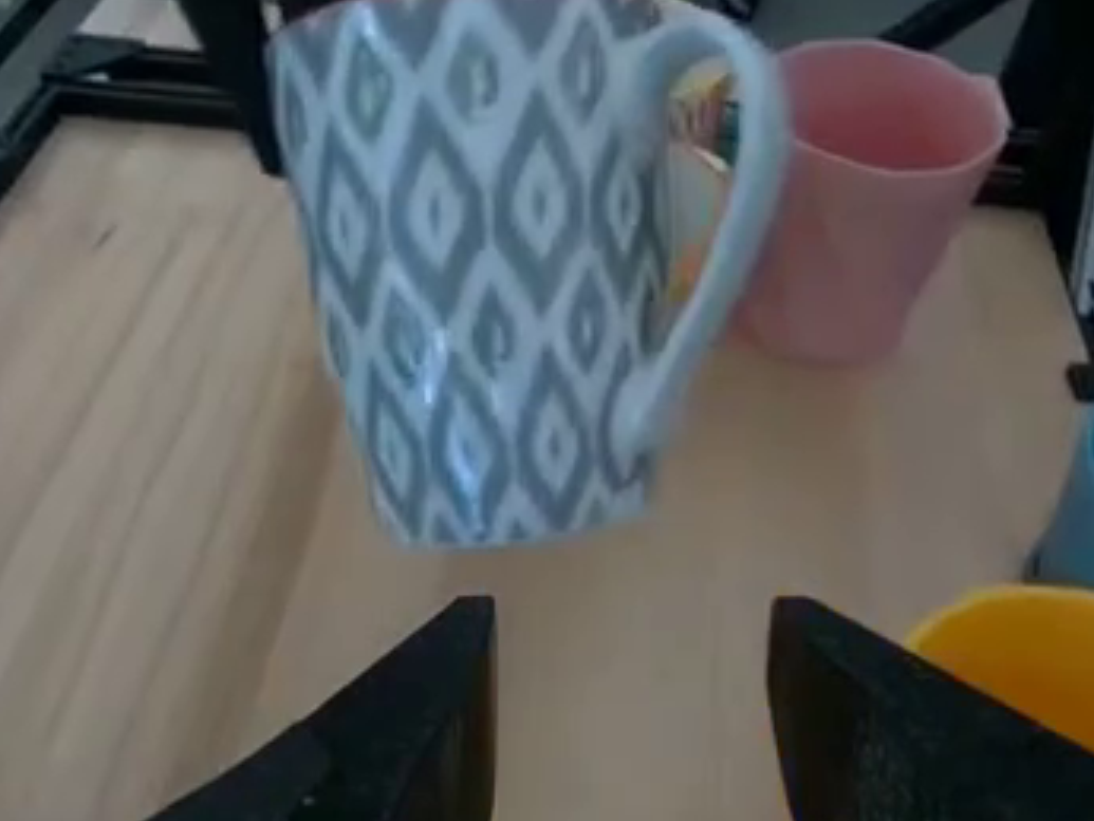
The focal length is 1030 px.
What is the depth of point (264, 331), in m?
0.63
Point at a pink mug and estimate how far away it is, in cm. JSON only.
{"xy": [898, 115], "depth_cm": 40.1}
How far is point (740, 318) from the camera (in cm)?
42.2
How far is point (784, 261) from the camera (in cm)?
38.3
